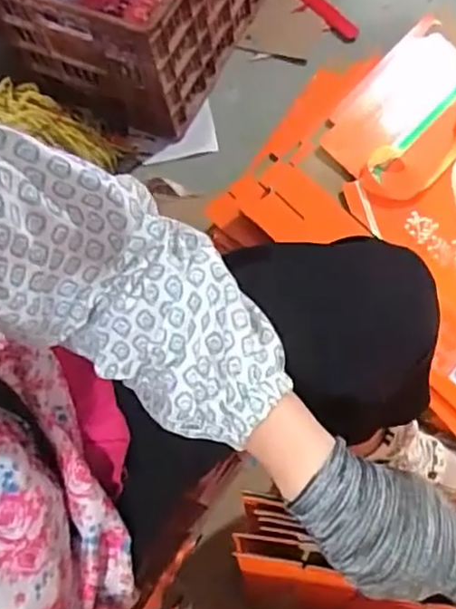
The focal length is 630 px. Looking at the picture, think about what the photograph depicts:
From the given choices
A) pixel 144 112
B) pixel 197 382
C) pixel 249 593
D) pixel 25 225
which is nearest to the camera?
pixel 25 225

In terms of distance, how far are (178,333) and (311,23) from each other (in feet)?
3.270

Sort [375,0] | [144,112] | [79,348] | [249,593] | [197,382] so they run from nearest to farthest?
[197,382] → [79,348] → [249,593] → [144,112] → [375,0]

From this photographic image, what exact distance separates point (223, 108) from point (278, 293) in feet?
2.449

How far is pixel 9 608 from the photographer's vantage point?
427mm

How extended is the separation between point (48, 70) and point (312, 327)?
2.743 feet

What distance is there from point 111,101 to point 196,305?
804mm

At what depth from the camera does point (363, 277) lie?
449mm

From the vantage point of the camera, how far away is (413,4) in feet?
4.016

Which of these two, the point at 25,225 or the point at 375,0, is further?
the point at 375,0

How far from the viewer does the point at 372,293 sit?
450mm

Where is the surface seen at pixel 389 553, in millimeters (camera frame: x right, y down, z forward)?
(96, 148, 367)

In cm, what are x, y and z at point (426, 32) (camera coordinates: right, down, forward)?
(31.9, -43.7, 96.6)

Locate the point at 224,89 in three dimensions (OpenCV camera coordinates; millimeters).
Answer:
(-4, -386, 1125)

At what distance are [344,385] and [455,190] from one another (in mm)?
496

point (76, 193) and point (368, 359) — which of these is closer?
point (76, 193)

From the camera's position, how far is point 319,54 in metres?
1.164

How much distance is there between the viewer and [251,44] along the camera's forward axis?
1.181 metres

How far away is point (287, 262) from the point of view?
0.463 m

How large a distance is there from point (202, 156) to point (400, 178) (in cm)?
38.8

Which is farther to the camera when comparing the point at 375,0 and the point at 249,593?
the point at 375,0

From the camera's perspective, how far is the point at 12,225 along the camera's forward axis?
0.330m

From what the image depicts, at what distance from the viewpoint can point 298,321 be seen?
46.5 centimetres
